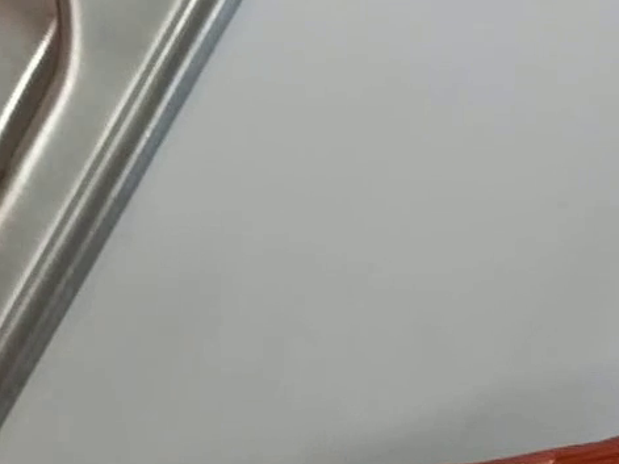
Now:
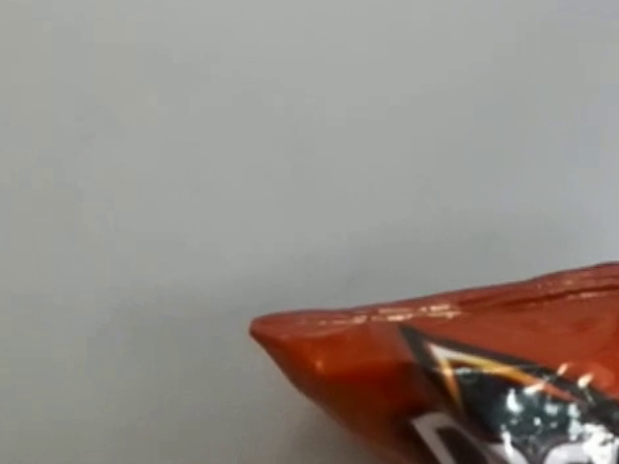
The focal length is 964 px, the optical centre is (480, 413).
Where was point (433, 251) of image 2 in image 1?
[534, 399]
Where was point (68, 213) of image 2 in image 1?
[274, 391]
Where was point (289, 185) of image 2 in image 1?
[428, 360]
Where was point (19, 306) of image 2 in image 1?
[241, 457]
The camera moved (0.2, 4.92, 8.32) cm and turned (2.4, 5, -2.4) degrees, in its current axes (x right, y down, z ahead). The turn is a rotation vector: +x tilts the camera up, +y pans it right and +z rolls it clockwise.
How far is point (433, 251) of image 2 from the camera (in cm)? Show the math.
Same point in image 1: (534, 399)
Lens distortion: small
Corrected for the turn = (534, 399) rotated by (-2.4, -5, 2.4) degrees = (450, 440)
Disparity in y = 440 - 251 = 189 px
Pixels from centre = 440 - 413 = 27 px
Depth = (focal length * move down - pixels from centre * move ahead) / disparity = (964 * 4.92 - 27 * 8.32) / 189 = (4742.88 - 224.64) / 189 = 4518.24 / 189 = 23.9 cm
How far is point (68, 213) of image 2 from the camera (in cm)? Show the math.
Same point in image 1: (274, 391)
Lens distortion: small
Corrected for the turn = (274, 391) rotated by (-2.4, -5, 2.4) degrees = (184, 421)
Disparity in y = 421 - 213 = 208 px
Pixels from centre = 421 - 413 = 8 px
Depth = (focal length * move down - pixels from centre * move ahead) / disparity = (964 * 4.92 - 8 * 8.32) / 208 = (4742.88 - 66.56) / 208 = 4676.32 / 208 = 22.5 cm
